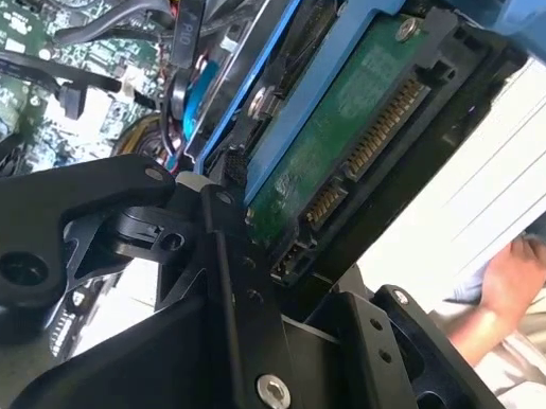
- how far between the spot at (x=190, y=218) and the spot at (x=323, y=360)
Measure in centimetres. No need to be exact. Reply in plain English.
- I get 5 cm.
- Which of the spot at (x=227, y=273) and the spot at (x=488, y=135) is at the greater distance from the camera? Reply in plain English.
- It would be the spot at (x=488, y=135).
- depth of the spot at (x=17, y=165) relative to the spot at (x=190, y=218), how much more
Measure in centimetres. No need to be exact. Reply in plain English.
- It's 25 cm farther away.
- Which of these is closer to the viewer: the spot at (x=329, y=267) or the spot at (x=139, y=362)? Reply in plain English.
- Going with the spot at (x=139, y=362).
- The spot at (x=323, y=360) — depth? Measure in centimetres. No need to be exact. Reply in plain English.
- Somewhere near 9 cm.
